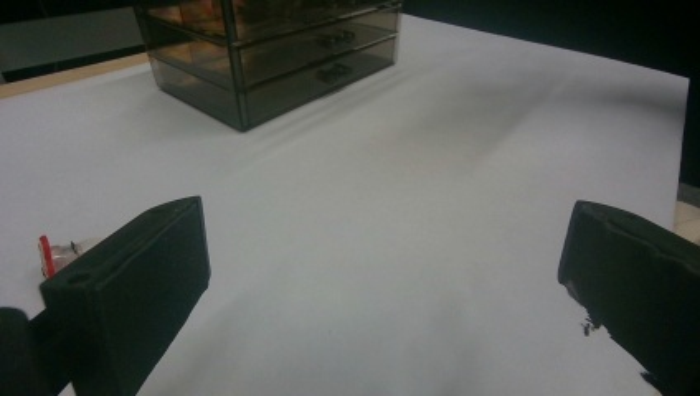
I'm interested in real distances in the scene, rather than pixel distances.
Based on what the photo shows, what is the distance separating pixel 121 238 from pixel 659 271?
0.327ft

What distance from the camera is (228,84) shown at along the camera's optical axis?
0.904ft

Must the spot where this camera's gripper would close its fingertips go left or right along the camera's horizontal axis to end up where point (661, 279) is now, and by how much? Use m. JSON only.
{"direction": "right", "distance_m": 0.046}

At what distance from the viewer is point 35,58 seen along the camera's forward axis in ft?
4.42

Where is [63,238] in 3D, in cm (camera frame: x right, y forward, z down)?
(-16.1, 20.0, 2.3)

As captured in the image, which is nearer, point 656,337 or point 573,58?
point 656,337

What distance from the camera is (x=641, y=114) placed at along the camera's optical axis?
0.36 meters

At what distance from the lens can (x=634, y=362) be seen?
0.16 meters

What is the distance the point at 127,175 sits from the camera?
246mm

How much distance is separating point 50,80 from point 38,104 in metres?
0.11

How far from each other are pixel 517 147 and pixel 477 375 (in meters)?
0.21

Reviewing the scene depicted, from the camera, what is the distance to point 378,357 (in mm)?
158

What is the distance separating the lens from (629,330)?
70 millimetres

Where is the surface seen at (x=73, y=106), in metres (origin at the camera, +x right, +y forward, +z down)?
(-0.247, 0.317, -0.082)

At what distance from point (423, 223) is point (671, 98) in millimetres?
383

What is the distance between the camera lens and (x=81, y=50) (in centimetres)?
144.7

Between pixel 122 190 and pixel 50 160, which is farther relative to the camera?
pixel 50 160

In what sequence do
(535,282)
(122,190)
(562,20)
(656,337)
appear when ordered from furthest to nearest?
1. (562,20)
2. (122,190)
3. (535,282)
4. (656,337)

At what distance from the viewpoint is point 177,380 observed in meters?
0.14

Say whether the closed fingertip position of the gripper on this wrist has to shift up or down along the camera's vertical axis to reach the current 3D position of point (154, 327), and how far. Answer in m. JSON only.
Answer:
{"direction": "down", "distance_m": 0.017}

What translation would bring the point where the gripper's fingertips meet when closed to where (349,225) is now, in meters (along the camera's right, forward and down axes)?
(-0.010, 0.106, 0.009)

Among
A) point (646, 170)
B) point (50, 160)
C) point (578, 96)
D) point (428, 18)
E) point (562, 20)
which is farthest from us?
point (428, 18)

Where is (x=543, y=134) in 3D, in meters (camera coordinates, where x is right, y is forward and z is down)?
(0.174, 0.321, -0.058)

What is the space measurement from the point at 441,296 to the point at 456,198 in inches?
3.26

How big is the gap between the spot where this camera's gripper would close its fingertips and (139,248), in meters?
0.07

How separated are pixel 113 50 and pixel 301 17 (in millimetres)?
1644
